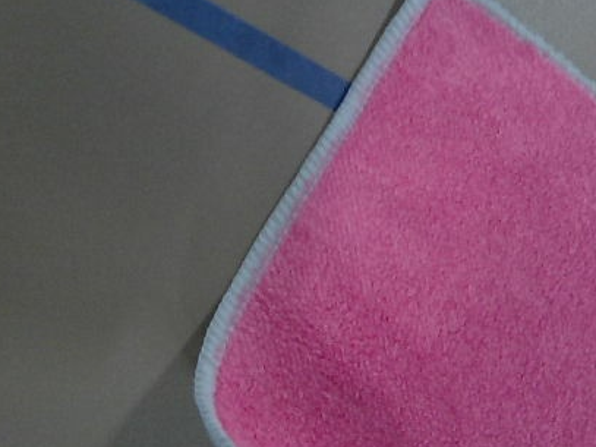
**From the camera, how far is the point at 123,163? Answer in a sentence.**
The point at 123,163 appears at a camera distance of 19.3 cm.

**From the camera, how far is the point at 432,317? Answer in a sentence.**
The point at 432,317 appears at a camera distance of 21.4 cm.

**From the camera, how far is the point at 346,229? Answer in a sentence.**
The point at 346,229 appears at a camera distance of 20.6 cm.

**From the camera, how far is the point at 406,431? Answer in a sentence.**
The point at 406,431 appears at a camera distance of 21.2 cm.

